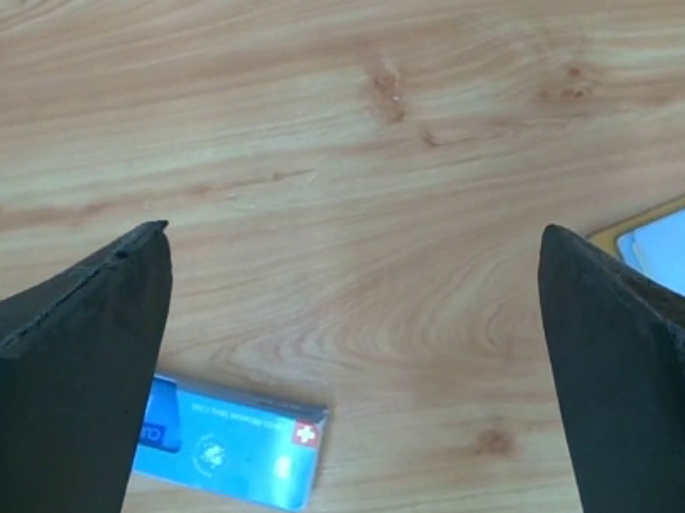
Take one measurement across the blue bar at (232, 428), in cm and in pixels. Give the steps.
Actual size ≈ 4.2 cm
Opposite edges: (218, 495), (240, 391)
Size in the image = √((240 − 218)² + (495 − 391)²) = 106 px
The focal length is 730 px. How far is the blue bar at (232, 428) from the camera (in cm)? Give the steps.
Distance from the camera = focal length × actual size / size in the image = 730 × 4.2 / 106 = 28.9 cm
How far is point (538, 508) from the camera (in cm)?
31.8
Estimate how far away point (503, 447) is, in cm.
32.4
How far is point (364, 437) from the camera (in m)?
0.330
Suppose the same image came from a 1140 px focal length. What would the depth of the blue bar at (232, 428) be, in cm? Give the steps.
Distance from the camera = focal length × actual size / size in the image = 1140 × 4.2 / 106 = 45.2 cm
